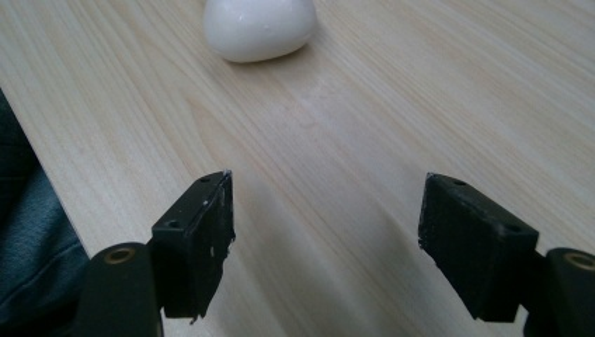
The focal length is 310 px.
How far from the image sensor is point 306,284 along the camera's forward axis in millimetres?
118

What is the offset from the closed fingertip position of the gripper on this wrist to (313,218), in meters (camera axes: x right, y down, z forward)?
(-0.002, 0.014, 0.014)

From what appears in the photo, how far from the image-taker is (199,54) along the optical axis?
0.506ft

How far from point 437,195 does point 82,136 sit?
151 millimetres

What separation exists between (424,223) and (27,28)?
0.721ft

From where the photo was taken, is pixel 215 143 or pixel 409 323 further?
pixel 215 143

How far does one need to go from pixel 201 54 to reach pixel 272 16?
0.05 m

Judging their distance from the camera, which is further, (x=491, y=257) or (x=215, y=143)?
(x=215, y=143)

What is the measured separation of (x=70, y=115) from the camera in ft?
0.47

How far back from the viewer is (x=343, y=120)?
13.8cm

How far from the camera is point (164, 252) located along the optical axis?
0.07 meters

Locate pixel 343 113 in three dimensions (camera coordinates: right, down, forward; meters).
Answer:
(0.021, -0.025, 0.139)

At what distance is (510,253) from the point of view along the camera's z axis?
0.06 meters

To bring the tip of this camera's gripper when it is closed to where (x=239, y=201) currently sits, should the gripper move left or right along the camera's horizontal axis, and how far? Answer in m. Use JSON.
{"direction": "left", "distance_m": 0.033}

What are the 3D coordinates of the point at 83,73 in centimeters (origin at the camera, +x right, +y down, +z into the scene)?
(-10.8, -4.8, 15.3)

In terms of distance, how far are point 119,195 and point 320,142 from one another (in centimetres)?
8.9

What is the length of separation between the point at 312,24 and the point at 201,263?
0.11 m

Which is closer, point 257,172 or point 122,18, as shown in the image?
point 257,172

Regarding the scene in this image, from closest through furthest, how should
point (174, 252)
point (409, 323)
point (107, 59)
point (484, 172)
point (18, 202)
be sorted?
point (174, 252) < point (409, 323) < point (484, 172) < point (107, 59) < point (18, 202)

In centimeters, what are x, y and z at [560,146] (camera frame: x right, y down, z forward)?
(12.1, -1.0, 13.8)

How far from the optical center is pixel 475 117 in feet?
0.47

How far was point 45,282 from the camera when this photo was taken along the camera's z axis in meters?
0.20

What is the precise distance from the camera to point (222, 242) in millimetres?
84

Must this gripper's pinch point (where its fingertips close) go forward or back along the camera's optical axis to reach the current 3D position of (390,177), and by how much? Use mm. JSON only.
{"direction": "forward", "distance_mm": 19}

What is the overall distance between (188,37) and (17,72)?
0.289 feet

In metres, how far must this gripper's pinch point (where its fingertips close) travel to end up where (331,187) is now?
0.02

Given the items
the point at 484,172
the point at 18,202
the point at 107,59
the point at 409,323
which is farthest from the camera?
the point at 18,202
